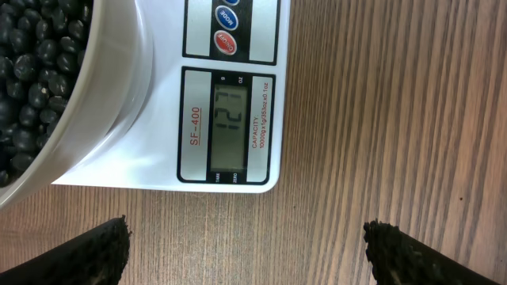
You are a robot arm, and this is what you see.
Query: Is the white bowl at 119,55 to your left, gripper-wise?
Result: Yes.
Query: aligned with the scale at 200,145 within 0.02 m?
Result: No.
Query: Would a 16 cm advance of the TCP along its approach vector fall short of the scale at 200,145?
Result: No.
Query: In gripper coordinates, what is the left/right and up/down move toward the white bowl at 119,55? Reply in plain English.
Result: In the end effector's frame, pointing the fingers straight at the white bowl at 119,55 calls for a shift of 1.7 in left and 2.4 in up.
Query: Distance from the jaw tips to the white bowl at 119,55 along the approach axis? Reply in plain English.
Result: Only counting the approach direction, the white bowl at 119,55 is forward of the fingertip plane by 0.7 in.
